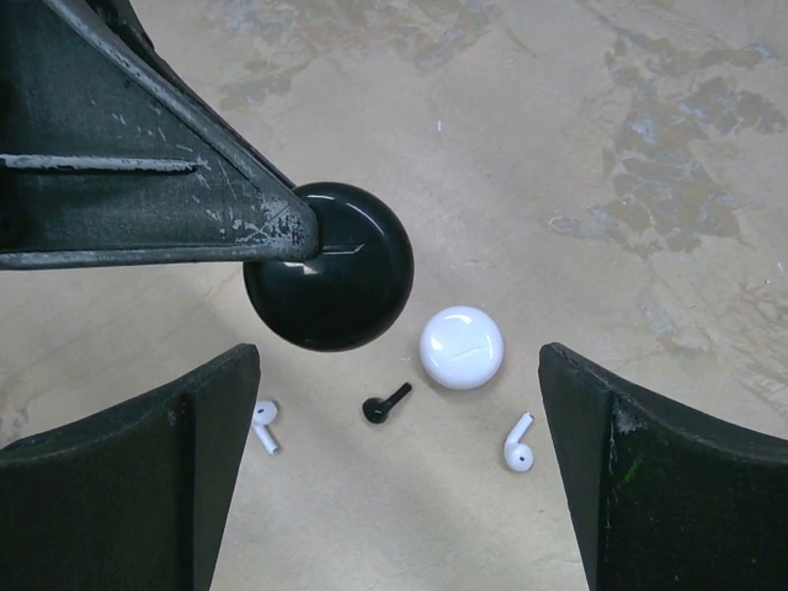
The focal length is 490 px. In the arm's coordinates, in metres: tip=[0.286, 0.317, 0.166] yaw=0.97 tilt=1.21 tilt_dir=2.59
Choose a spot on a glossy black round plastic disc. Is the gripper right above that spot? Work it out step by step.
Glossy black round plastic disc: pixel (333, 302)
Going straight down, the gripper lands at: (432, 405)
Gap right in the picture ≈ -0.015 m
Gap up in the picture ≈ 0.010 m
Picture right, in the arm's axes = (cos(yaw), sin(yaw)) = (cos(0.97), sin(0.97)) = (0.565, 0.825)
Picture up, in the arm's axes = (-sin(yaw), cos(yaw)) = (-0.825, 0.565)
Move = gap right × picture right + gap up × picture up = -0.015 × (0.565, 0.825) + 0.010 × (-0.825, 0.565) = (-0.017, -0.007) m
Target = tip + move = (0.286, 0.317) + (-0.017, -0.007) = (0.269, 0.310) m
Distance to move = √((-0.017)² + (-0.007)²) = 0.018 m
Lined up (within 0.02 m)? 0.018 < 0.02, so yes
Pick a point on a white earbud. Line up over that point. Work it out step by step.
White earbud: pixel (518, 456)
Going straight down, the gripper lands at: (432, 405)
Gap right in the picture ≈ 0.048 m
Gap up in the picture ≈ -0.030 m
Picture right, in the arm's axes = (cos(yaw), sin(yaw)) = (cos(0.97), sin(0.97)) = (0.565, 0.825)
Picture up, in the arm's axes = (-sin(yaw), cos(yaw)) = (-0.825, 0.565)
Move = gap right × picture right + gap up × picture up = 0.048 × (0.565, 0.825) + (-0.030) × (-0.825, 0.565) = (0.052, 0.023) m
Target = tip + move = (0.286, 0.317) + (0.052, 0.023) = (0.338, 0.340) m
Distance to move = √(0.052² + 0.023²) = 0.057 m
Already lined up (within 0.02 m)? 0.057 ≥ 0.02, so no
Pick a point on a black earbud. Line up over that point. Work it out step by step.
Black earbud: pixel (376, 409)
Going straight down, the gripper lands at: (432, 405)
Gap right in the picture ≈ -0.033 m
Gap up in the picture ≈ -0.003 m
Picture right, in the arm's axes = (cos(yaw), sin(yaw)) = (cos(0.97), sin(0.97)) = (0.565, 0.825)
Picture up, in the arm's axes = (-sin(yaw), cos(yaw)) = (-0.825, 0.565)
Move = gap right × picture right + gap up × picture up = -0.033 × (0.565, 0.825) + (-0.003) × (-0.825, 0.565) = (-0.016, -0.029) m
Target = tip + move = (0.286, 0.317) + (-0.016, -0.029) = (0.270, 0.288) m
Distance to move = √((-0.016)² + (-0.029)²) = 0.033 m
Already lined up (within 0.02 m)? 0.033 ≥ 0.02, so no
